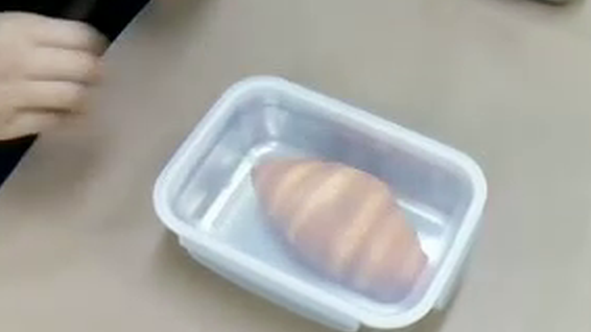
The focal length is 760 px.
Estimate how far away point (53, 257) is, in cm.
49.8
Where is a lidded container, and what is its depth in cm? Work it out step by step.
Position in the image: (322, 197)
Endpoints: (181, 146), (460, 268)
Apparent size = √((460 - 181)² + (268 - 146)²) = 305 px
Actual size ≈ 19.8 cm
Distance = focal length · actual size / apparent size = 760 · 19.8 / 305 = 49.3 cm
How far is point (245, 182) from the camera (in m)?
0.538
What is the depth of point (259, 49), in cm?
60.1
